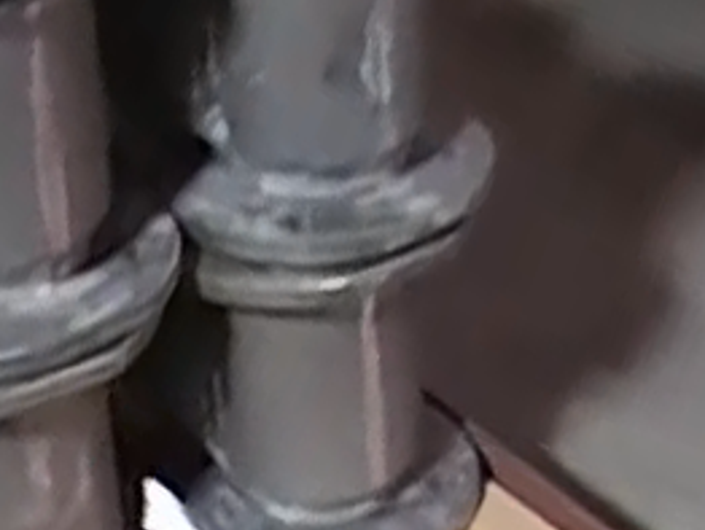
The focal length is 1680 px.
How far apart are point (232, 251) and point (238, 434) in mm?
145

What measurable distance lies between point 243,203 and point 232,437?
147 millimetres

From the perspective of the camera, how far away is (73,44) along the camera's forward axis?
731 millimetres

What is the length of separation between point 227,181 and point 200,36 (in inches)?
3.35

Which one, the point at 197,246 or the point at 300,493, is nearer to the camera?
the point at 197,246

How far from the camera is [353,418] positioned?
3.055 ft

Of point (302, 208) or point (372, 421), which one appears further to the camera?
point (372, 421)

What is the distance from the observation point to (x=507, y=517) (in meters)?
0.982

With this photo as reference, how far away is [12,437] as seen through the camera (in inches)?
31.13

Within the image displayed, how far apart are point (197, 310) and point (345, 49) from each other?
16.7 cm

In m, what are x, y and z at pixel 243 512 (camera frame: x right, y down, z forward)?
(-0.063, 0.142, 0.963)

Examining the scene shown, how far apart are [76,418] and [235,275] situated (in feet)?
0.352

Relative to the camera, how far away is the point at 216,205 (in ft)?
2.821

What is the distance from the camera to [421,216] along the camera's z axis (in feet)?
2.795

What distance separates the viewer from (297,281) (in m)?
0.823

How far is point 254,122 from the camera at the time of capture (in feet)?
2.790

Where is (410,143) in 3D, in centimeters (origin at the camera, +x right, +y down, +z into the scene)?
(2.9, -6.1, 84.8)

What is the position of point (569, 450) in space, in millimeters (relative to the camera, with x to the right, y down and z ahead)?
(157, 135, 1236)

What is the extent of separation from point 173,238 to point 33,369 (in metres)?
0.106

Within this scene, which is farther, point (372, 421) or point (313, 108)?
point (372, 421)

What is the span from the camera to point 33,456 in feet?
2.639
